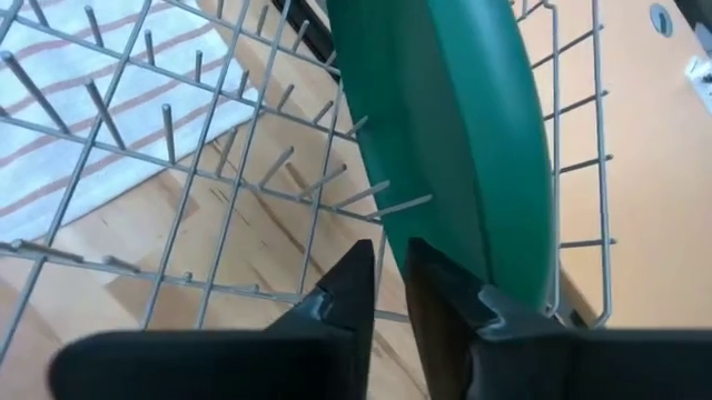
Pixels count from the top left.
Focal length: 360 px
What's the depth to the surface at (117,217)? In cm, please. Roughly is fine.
approx. 27 cm
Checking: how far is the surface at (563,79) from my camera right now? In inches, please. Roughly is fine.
approx. 21 in
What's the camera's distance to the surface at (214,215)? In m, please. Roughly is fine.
approx. 0.30 m
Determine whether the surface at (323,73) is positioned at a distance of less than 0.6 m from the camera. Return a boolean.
true
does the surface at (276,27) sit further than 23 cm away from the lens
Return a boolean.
true
